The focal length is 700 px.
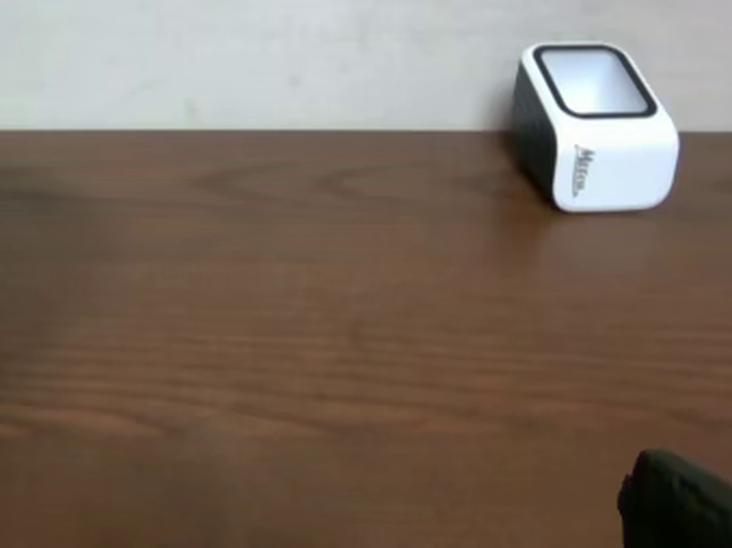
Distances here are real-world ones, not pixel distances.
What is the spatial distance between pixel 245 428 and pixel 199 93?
1.123 feet

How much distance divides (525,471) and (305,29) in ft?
1.253

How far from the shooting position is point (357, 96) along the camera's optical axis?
58.9cm

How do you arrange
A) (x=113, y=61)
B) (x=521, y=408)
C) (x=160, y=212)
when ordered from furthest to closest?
(x=113, y=61) > (x=160, y=212) > (x=521, y=408)

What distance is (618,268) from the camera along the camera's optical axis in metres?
0.458

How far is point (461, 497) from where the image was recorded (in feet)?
1.001

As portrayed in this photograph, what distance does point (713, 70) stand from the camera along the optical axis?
0.625 metres

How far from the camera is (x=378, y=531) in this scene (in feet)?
0.946

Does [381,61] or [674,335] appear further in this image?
[381,61]

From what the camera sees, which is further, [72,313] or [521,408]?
[72,313]

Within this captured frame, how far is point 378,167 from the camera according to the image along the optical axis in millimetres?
556

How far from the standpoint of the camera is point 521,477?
1.040ft

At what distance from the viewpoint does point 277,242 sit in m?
0.458

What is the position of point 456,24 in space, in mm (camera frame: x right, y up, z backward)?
(71, 200, -565)

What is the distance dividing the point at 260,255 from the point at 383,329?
100 mm

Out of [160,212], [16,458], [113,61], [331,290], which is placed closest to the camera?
[16,458]

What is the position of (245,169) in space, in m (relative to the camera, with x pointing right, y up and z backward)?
(-0.096, 0.082, -0.539)

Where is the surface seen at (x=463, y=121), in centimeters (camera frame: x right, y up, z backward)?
(8.2, 13.2, -61.6)

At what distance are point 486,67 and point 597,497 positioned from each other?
0.384m

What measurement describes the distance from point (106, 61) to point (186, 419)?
0.353 m

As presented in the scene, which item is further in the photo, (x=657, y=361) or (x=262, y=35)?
(x=262, y=35)

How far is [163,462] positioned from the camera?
30.5 centimetres

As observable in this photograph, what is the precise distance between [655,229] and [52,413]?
0.401m
